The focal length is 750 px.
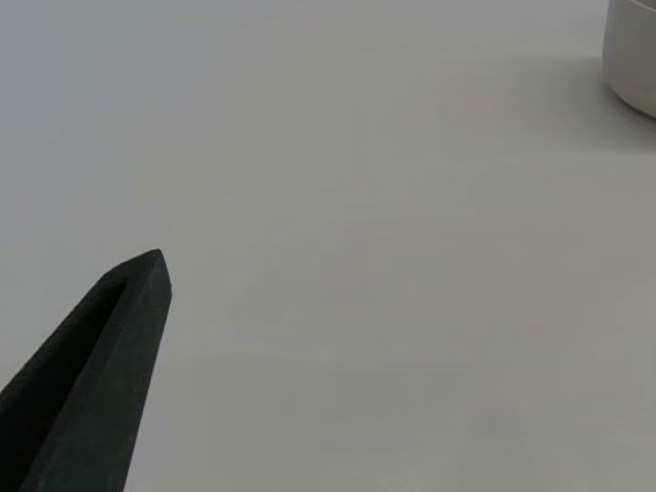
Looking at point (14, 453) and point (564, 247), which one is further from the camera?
point (564, 247)

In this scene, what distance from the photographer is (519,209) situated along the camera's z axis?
317 millimetres

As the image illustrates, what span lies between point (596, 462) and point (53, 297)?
0.199 m

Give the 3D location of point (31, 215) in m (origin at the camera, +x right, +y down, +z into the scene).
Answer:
(-0.123, -0.012, 0.328)

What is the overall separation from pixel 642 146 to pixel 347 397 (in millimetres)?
214

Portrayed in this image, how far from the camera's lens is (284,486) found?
0.210 m

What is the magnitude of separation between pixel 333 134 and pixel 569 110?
127mm

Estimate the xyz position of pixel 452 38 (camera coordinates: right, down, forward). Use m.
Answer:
(0.078, -0.128, 0.470)

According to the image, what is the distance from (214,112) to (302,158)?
0.225 ft

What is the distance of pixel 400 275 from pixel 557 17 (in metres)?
0.296

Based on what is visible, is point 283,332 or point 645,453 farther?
point 283,332

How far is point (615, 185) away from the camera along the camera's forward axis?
33.0cm

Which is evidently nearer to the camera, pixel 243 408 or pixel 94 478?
pixel 94 478

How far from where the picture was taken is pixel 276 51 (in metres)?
0.458

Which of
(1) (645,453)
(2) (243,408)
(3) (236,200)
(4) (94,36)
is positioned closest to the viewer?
(1) (645,453)

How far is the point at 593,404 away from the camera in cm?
22.7

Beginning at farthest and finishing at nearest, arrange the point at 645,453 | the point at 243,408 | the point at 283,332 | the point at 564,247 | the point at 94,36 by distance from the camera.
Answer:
the point at 94,36 → the point at 564,247 → the point at 283,332 → the point at 243,408 → the point at 645,453

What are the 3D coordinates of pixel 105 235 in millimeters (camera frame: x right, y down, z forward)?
(-89, -4, 313)

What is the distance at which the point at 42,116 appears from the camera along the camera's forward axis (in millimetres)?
402

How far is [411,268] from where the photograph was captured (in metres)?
0.288

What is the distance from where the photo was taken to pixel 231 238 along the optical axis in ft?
1.012

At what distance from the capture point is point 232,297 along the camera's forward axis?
0.913 feet

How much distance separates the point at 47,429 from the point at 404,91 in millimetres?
344
